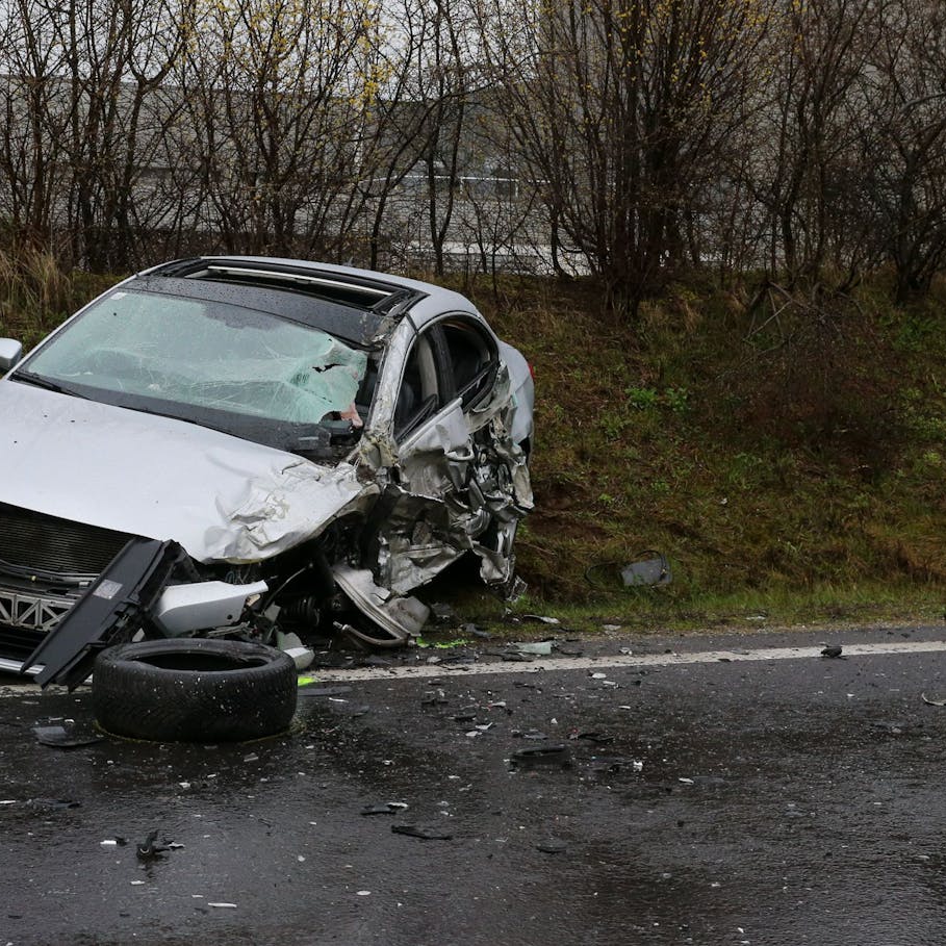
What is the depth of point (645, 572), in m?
9.60
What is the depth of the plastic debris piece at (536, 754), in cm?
536.3
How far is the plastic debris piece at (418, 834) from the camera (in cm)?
452.3
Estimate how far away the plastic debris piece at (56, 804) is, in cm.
461.3
